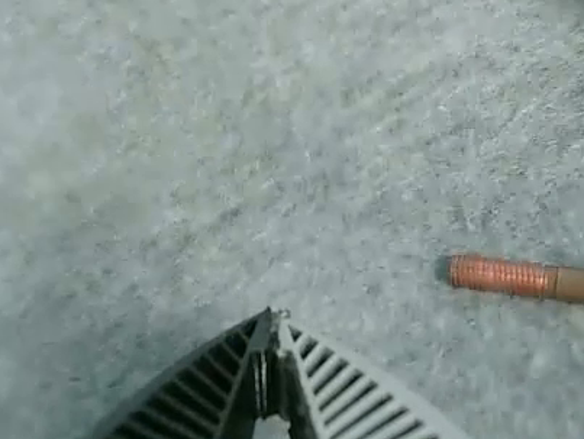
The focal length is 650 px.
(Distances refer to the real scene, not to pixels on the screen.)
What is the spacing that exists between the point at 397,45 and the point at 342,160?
4.9 cm

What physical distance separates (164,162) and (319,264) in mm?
80

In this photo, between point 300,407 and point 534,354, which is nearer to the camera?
point 300,407

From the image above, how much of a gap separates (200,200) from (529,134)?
11.4 cm

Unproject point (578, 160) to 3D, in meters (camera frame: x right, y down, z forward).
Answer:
(0.085, -0.018, 0.192)

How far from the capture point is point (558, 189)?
7.48 inches

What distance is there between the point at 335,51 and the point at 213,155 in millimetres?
60

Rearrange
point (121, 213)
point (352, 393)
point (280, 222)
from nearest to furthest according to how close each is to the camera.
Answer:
point (352, 393), point (280, 222), point (121, 213)

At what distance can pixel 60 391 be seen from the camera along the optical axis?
0.223m

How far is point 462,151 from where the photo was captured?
207 millimetres

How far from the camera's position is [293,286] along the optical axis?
0.682ft

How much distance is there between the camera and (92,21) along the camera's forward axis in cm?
30.6

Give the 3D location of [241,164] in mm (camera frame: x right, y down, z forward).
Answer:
(-18, -20, 237)

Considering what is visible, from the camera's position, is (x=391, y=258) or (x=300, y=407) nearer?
(x=300, y=407)

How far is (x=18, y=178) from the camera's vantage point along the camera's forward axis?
277 millimetres

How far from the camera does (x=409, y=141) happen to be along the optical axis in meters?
0.215

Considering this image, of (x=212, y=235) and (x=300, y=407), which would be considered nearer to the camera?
(x=300, y=407)

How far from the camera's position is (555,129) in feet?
0.651

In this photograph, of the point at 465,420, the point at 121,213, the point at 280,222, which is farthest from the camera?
the point at 121,213

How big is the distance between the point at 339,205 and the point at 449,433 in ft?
0.421

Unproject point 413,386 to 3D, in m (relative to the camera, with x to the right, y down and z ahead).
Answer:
(0.034, 0.046, 0.180)

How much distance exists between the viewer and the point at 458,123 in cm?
21.2
